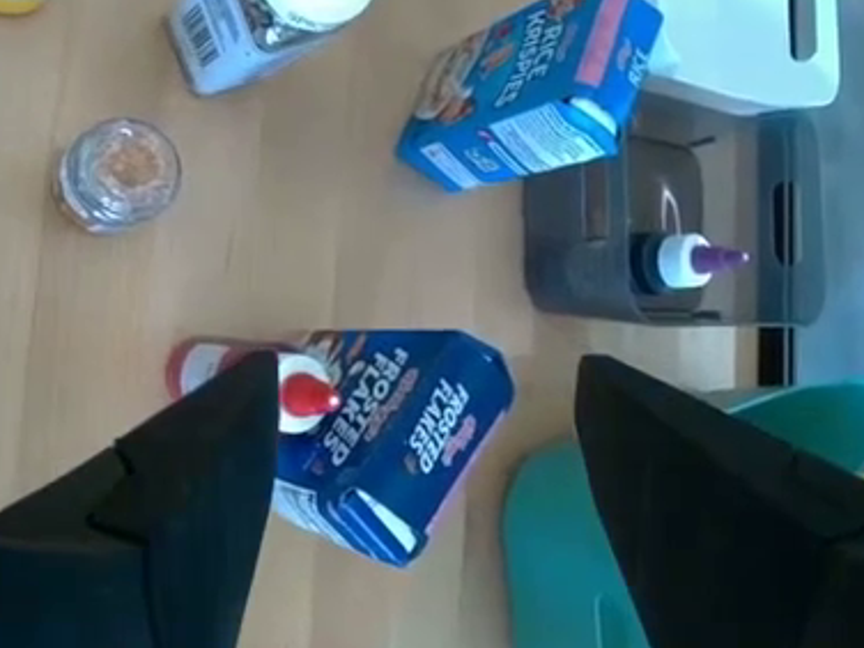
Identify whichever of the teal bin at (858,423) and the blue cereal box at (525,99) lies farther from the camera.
teal bin
